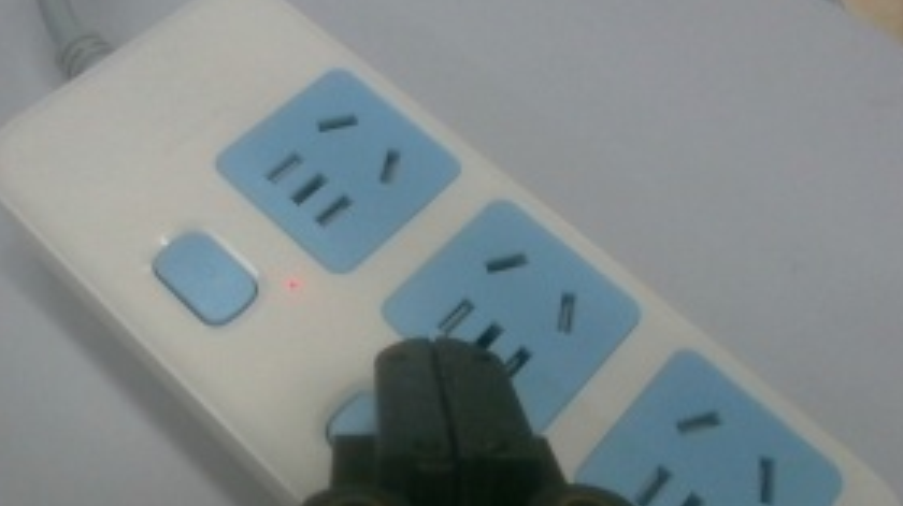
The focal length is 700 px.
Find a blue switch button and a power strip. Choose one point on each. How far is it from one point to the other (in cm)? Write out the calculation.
Blue switch button: at (198, 269), depth ≈ 12.1 cm
Power strip: at (262, 214), depth ≈ 12.6 cm
Difference across the image ≈ 1.5 cm
Depth difference = 12.6 - 12.1 = 0.5 cm
Distance = √(difference across the image² + depth difference²) = √(1.5² + 0.5²) = 1.6 cm
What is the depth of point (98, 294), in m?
0.119
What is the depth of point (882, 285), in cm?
16.6
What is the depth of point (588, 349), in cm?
12.0
